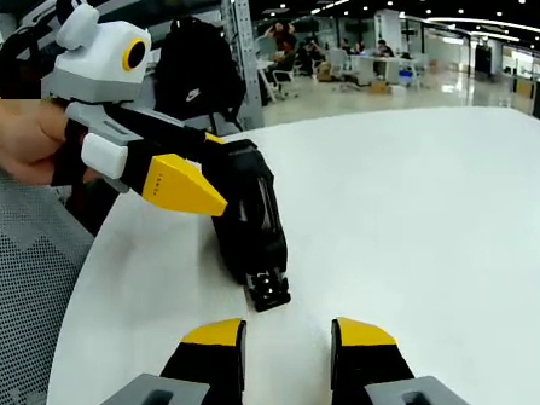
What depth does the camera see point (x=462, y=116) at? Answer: ~477 millimeters
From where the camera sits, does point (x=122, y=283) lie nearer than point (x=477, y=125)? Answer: yep
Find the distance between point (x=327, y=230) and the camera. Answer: ~232 millimeters
